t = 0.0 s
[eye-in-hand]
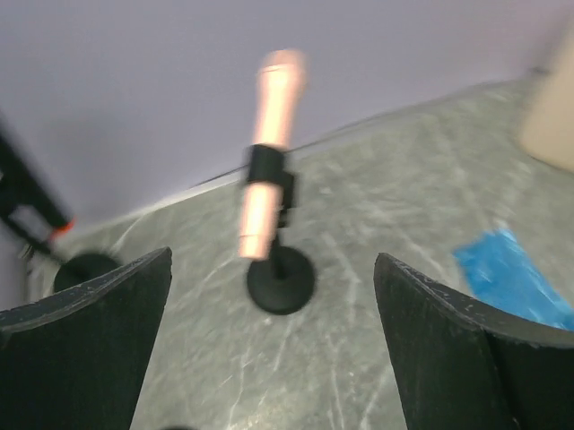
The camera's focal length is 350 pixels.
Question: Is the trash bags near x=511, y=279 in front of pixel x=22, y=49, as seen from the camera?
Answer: Nope

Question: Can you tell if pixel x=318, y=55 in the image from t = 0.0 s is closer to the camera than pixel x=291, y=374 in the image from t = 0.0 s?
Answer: Nope

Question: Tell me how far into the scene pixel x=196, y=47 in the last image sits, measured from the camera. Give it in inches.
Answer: 18.3 inches

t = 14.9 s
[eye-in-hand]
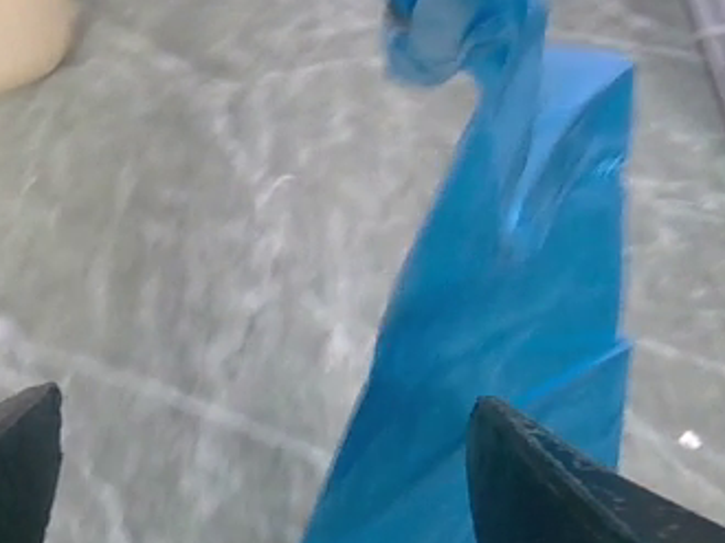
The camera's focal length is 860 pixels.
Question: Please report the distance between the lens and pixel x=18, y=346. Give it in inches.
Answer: 17.4 inches

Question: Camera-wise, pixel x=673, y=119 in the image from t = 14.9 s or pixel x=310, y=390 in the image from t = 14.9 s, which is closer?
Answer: Pixel x=310, y=390 in the image from t = 14.9 s

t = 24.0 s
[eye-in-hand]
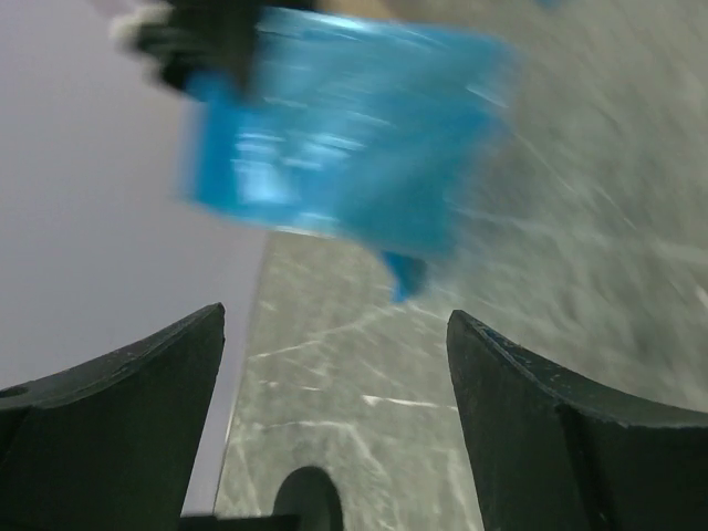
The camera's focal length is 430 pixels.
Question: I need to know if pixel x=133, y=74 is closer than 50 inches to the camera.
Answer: Yep

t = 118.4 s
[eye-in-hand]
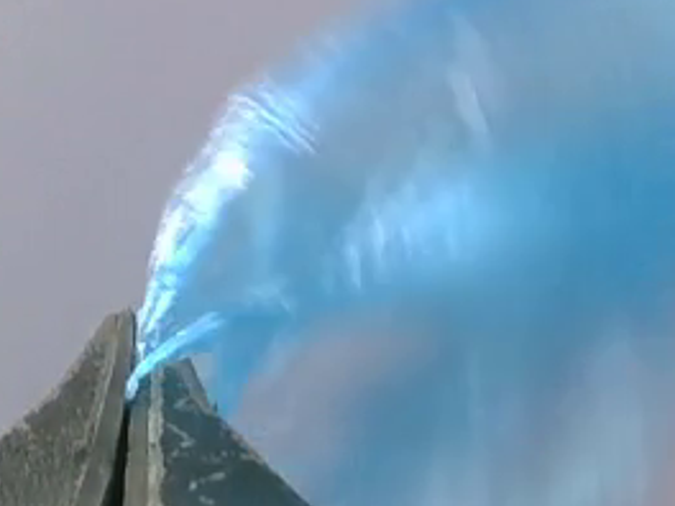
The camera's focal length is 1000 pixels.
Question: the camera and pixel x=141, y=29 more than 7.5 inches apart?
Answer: Yep

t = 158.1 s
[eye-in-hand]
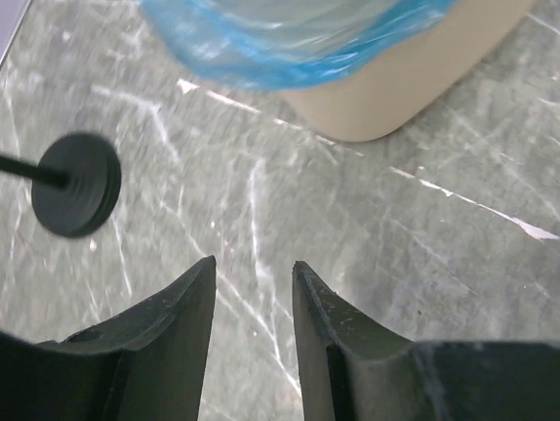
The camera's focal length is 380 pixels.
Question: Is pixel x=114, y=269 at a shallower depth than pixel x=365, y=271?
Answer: Nope

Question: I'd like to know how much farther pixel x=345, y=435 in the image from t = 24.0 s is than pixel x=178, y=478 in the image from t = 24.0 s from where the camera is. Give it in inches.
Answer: 13.7 inches

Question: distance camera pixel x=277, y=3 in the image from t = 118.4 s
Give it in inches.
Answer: 13.8 inches

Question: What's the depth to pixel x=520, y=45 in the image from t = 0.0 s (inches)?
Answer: 28.0 inches

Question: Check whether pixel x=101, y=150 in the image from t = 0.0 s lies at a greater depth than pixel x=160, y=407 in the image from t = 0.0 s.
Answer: Yep

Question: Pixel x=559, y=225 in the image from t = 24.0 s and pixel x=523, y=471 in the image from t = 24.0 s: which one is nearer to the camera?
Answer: Pixel x=523, y=471 in the image from t = 24.0 s

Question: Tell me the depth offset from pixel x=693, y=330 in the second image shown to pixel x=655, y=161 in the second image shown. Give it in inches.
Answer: 2.8 inches

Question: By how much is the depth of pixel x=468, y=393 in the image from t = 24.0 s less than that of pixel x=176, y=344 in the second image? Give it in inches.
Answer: 12.8 inches

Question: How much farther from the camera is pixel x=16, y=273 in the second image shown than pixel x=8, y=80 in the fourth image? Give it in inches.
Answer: 5.8 inches

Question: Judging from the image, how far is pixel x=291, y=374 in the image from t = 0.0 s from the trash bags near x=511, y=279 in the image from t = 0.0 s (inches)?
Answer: 13.8 inches

